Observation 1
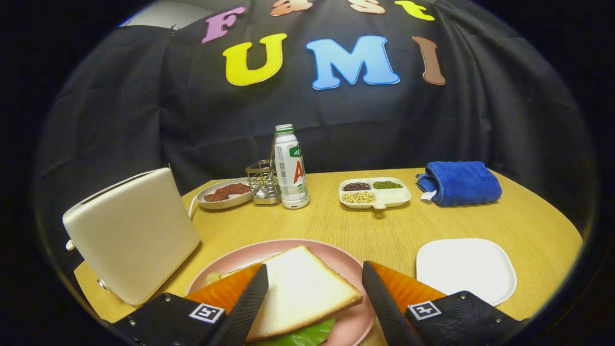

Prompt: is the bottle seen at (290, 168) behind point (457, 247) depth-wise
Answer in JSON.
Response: {"value": true}

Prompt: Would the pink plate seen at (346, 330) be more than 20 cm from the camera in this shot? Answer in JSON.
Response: {"value": false}

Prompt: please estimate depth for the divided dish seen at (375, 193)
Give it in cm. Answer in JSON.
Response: {"value_cm": 42.1}

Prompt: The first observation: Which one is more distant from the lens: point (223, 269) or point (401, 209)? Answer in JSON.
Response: {"value": "point (401, 209)"}

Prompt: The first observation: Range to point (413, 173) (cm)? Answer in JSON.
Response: {"value_cm": 56.5}

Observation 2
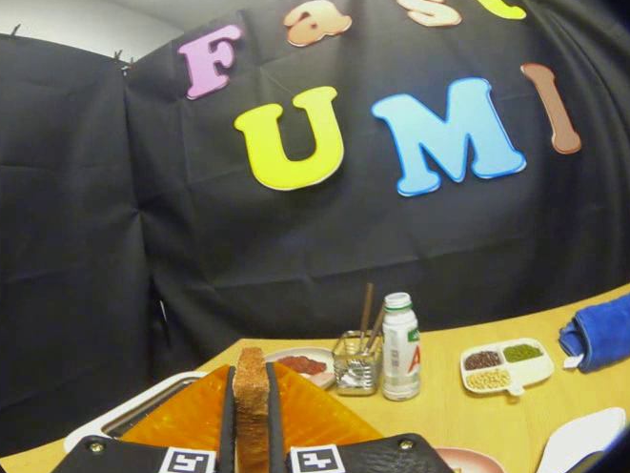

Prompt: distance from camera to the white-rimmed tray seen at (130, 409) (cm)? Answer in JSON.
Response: {"value_cm": 23.2}

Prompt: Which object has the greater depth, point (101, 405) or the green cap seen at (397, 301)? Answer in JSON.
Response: {"value": "point (101, 405)"}

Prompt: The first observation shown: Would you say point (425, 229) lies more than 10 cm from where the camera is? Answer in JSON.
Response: {"value": true}

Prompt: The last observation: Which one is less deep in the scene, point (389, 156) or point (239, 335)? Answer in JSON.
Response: {"value": "point (389, 156)"}

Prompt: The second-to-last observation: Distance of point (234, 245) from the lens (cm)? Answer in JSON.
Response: {"value_cm": 30.3}

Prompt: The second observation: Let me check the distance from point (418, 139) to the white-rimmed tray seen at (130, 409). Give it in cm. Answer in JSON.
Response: {"value_cm": 85.0}

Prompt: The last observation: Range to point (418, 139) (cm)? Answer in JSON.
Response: {"value_cm": 75.1}

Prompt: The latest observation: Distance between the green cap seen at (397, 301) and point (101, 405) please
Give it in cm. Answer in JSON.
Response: {"value_cm": 92.9}

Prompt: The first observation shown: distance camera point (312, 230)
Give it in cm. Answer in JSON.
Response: {"value_cm": 33.1}

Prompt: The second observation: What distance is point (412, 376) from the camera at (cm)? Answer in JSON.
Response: {"value_cm": 42.2}

